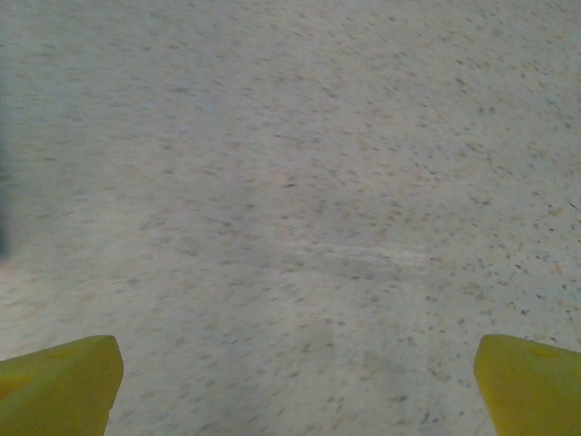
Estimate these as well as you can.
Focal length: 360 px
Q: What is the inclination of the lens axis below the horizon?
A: 69°
